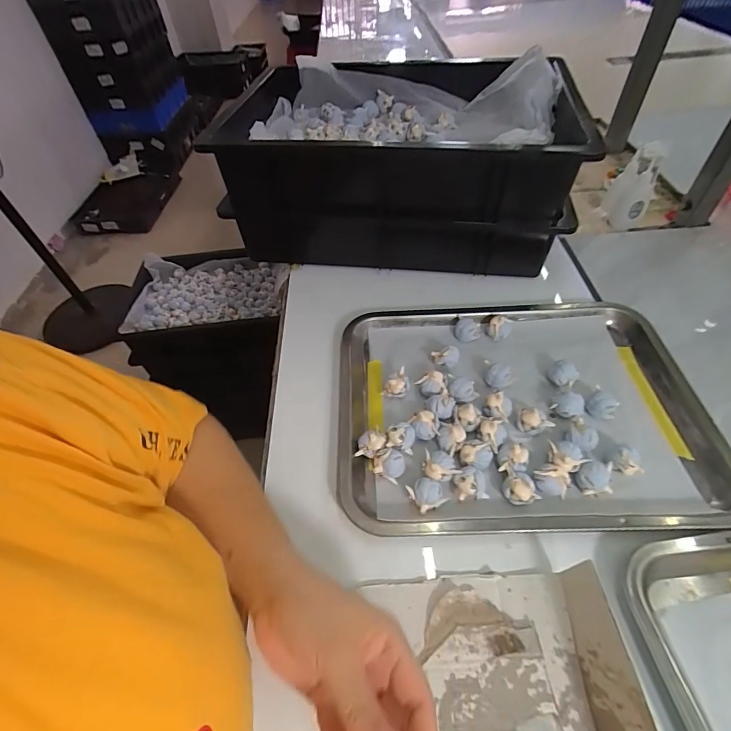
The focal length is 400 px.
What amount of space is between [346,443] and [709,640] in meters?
0.307

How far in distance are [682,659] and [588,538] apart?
88 mm

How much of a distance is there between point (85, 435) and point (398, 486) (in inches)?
10.08

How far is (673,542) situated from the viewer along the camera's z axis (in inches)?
12.79

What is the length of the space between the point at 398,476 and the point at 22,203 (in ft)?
8.131

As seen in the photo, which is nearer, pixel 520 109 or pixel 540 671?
pixel 540 671

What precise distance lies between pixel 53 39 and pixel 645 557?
2.986 metres

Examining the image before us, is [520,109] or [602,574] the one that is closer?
[602,574]

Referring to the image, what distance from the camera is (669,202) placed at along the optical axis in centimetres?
69.3

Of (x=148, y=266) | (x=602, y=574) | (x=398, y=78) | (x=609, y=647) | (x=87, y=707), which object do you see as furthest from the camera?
(x=148, y=266)

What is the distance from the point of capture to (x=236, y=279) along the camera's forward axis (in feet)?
3.508

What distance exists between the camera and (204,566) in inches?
9.64

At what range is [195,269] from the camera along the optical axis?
1.086m

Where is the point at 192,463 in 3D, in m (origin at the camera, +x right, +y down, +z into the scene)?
(-0.149, 0.084, 0.343)

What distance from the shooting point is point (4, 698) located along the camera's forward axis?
148 mm

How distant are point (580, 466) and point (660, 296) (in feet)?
1.025

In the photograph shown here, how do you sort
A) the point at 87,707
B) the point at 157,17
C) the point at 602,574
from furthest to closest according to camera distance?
the point at 157,17, the point at 602,574, the point at 87,707

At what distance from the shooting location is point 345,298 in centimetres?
59.2

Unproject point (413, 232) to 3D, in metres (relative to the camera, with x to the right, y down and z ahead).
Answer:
(0.066, -0.185, 0.561)

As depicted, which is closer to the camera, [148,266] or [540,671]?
[540,671]

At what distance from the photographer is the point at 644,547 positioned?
324 mm

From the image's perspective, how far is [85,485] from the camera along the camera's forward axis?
201 mm

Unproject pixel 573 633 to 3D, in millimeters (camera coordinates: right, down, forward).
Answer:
(151, 195, 300)
